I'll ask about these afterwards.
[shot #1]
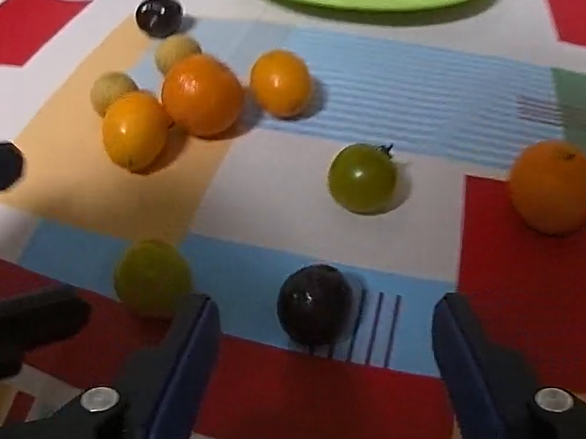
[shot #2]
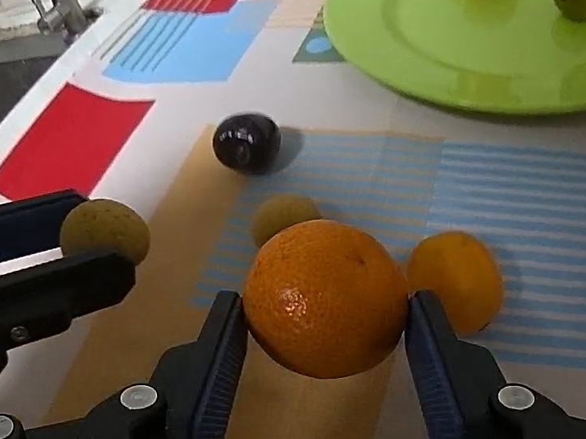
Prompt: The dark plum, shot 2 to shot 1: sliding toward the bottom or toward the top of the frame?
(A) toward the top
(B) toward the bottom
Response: B

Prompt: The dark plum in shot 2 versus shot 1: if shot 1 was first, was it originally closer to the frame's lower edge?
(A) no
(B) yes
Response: B

